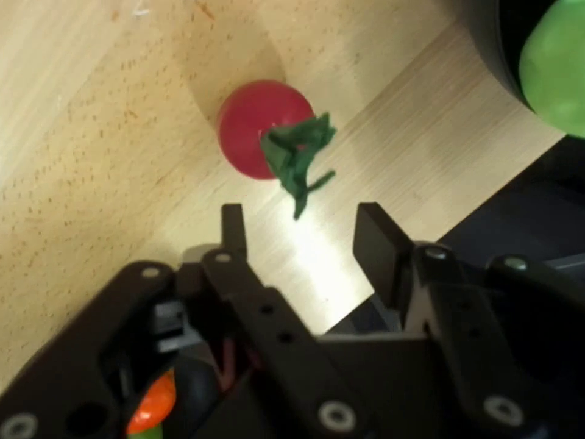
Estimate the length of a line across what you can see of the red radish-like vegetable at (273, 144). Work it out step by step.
Physical size: about 4.5 cm
Opposite edges: (247, 175), (308, 103)
Size in the image = sqrt((308 - 247)^2 + (175 - 103)^2) = 94 px
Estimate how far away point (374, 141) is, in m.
0.278
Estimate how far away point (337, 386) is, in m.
0.072
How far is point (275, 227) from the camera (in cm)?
29.9
